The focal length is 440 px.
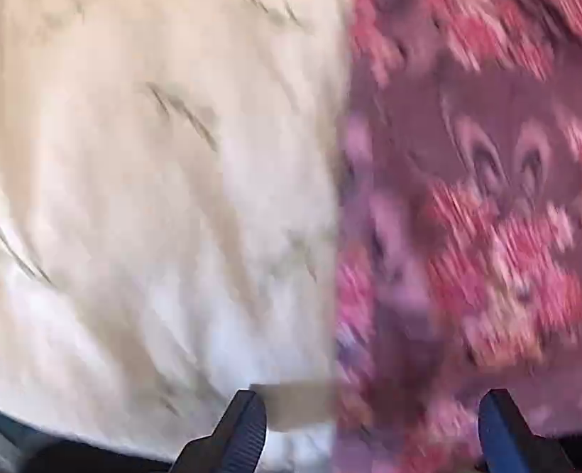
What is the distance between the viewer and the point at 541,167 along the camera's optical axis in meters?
0.128

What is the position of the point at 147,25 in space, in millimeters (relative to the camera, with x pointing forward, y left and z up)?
(105, 41, 57)

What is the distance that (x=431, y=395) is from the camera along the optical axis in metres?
0.120

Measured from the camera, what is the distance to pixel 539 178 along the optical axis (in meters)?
0.127

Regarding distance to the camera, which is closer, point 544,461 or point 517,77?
point 544,461

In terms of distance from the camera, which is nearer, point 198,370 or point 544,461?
point 544,461

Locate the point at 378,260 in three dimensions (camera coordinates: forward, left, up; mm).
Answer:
(115, -23, -6)

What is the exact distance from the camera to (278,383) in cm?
11.4

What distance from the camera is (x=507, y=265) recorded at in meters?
0.123

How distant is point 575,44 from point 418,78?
81 mm

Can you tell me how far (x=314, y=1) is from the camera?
0.116 m

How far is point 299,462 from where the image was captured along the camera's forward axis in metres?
0.118

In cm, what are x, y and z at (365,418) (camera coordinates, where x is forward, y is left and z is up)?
(11.6, -2.0, -5.2)

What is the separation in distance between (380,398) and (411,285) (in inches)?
1.32

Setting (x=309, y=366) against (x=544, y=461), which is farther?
(x=309, y=366)

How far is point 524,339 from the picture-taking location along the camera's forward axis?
12.5cm

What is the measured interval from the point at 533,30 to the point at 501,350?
12.0 centimetres

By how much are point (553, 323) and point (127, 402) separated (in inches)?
5.40

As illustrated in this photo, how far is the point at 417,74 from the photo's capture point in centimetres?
12.3

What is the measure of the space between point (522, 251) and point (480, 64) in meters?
0.065

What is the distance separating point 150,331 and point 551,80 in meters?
0.156
